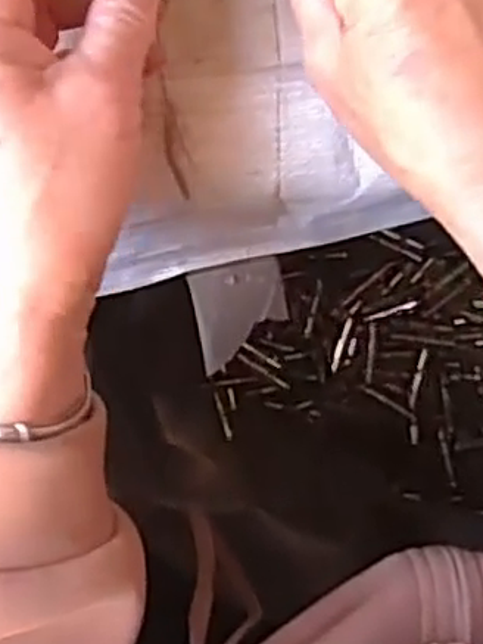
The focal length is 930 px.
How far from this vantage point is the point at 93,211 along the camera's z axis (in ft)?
0.860

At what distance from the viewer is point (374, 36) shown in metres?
0.264

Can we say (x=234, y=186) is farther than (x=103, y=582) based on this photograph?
Yes

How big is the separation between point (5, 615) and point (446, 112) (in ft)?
0.624

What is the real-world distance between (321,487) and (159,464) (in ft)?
0.444

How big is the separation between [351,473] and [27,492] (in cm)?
42.0

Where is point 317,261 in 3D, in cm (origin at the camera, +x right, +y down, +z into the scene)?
(5.2, -4.3, 65.7)

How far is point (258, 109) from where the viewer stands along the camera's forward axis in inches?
12.98

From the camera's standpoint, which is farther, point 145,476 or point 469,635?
point 145,476

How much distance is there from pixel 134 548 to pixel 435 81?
17.3 cm

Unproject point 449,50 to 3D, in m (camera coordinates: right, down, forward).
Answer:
(0.059, -0.077, 0.261)

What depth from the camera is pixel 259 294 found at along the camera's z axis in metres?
0.385

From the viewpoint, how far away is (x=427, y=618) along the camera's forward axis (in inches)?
14.57

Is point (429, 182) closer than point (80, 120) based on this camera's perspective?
No

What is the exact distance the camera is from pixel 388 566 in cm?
38.3

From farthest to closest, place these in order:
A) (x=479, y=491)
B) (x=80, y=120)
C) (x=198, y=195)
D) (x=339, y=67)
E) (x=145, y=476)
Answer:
(x=479, y=491) > (x=145, y=476) > (x=198, y=195) > (x=339, y=67) > (x=80, y=120)

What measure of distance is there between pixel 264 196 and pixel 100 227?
96mm

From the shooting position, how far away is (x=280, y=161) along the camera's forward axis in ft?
1.107

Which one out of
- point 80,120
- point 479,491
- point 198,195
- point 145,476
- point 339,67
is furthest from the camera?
point 479,491

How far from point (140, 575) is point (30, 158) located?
5.40 inches

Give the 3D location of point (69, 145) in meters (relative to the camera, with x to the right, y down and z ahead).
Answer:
(-0.048, -0.050, 0.254)

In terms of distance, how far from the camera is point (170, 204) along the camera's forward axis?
34.2 cm

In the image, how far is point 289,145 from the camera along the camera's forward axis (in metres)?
0.333
